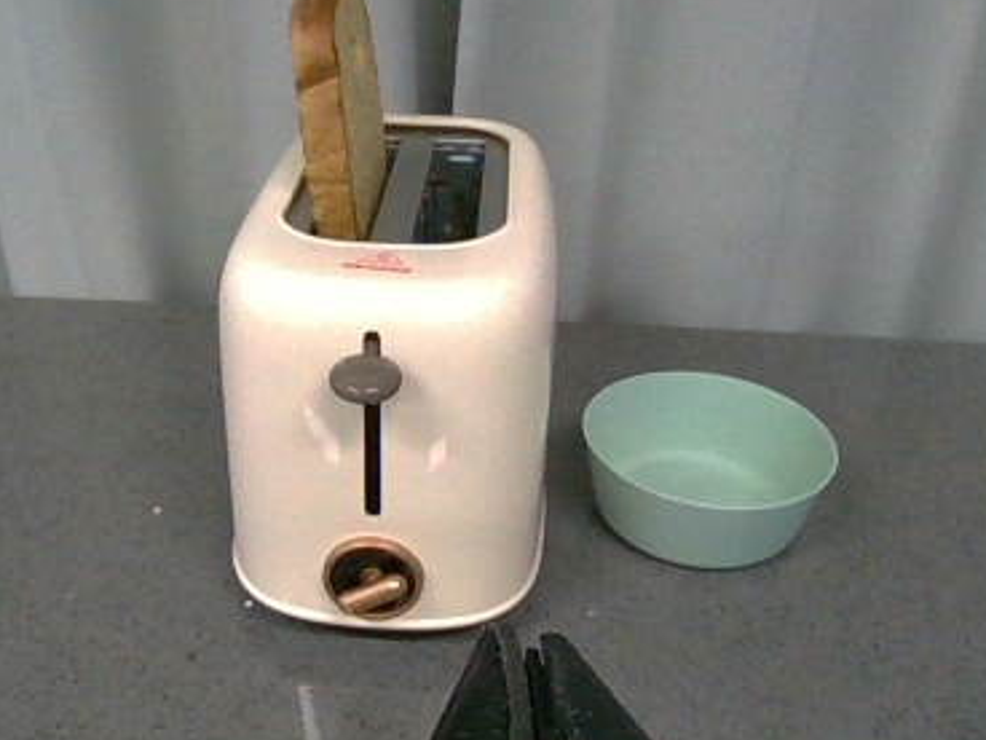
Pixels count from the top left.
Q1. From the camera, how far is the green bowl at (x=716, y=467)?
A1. 56.1 cm

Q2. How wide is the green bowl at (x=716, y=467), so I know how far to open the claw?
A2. 11.2 cm

